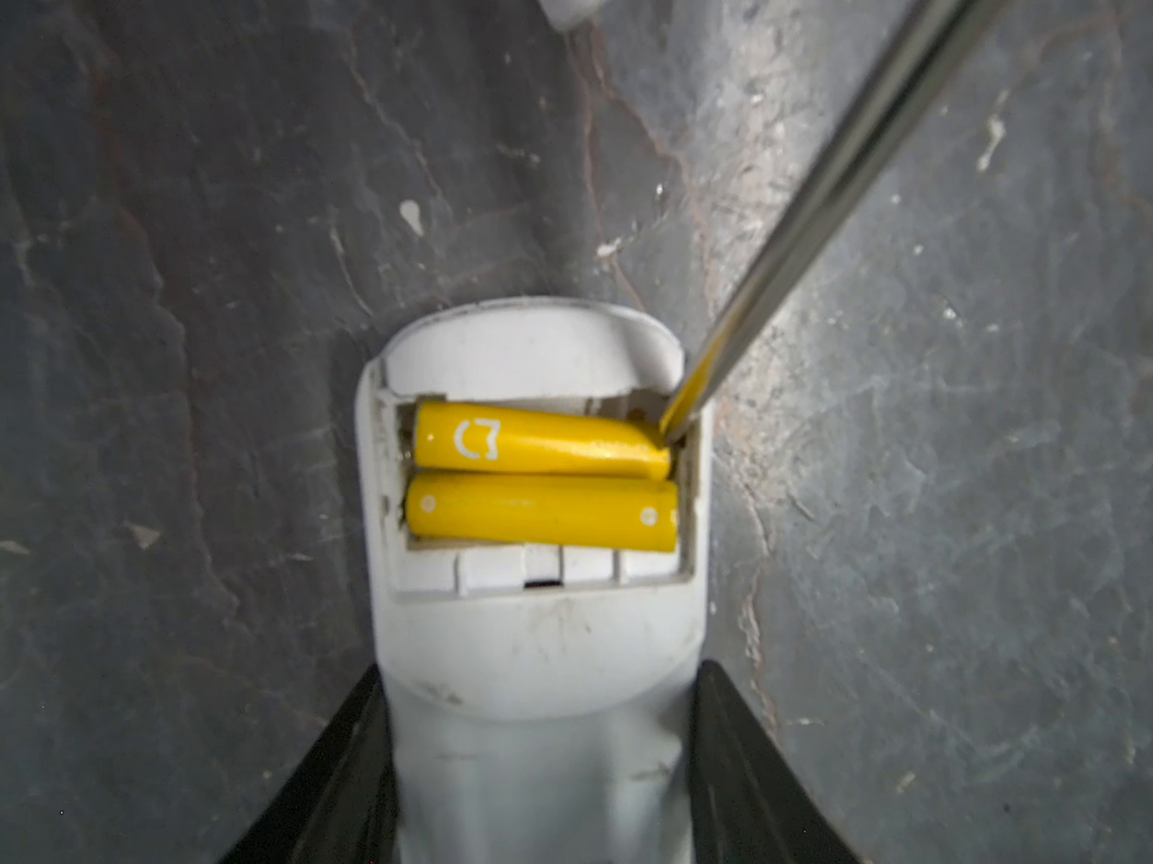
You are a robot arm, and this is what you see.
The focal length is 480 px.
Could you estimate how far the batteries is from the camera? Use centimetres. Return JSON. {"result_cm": 7.4}
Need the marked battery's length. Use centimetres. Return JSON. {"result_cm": 4.0}
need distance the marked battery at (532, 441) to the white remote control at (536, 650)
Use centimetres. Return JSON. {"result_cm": 3.1}
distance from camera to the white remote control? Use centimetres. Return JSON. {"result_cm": 7.7}
